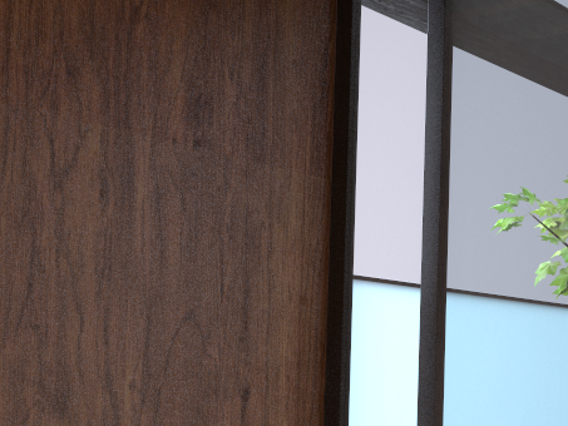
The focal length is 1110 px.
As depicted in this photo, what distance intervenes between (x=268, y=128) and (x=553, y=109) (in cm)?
61

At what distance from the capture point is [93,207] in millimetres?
2096

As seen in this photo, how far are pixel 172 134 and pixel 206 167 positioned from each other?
0.38ft

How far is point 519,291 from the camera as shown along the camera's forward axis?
2.36 metres

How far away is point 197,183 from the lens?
2324 millimetres

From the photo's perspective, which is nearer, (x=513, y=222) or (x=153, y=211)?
(x=153, y=211)

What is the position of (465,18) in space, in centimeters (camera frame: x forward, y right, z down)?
(253, 40, -43)

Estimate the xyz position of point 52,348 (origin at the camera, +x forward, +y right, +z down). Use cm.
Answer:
(199, -42, 25)

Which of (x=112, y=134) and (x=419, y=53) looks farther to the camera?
(x=419, y=53)

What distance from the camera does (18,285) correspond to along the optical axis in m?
1.94

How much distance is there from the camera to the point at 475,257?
2.44 meters

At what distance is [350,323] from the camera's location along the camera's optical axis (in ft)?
8.60

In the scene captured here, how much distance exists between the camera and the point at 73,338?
203cm

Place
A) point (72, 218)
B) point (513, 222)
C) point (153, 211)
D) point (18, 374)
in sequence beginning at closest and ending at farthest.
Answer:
point (18, 374)
point (72, 218)
point (153, 211)
point (513, 222)

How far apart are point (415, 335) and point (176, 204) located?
64cm

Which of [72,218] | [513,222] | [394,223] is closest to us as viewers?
[72,218]

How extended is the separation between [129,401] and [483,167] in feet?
3.02

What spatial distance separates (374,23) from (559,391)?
3.19 feet

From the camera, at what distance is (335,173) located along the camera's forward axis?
2.68 meters

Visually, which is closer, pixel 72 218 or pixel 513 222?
pixel 72 218

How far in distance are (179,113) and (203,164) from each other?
0.12 m

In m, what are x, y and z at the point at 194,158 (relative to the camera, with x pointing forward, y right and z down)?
(2.32, -0.19, -0.11)

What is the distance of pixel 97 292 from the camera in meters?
2.09
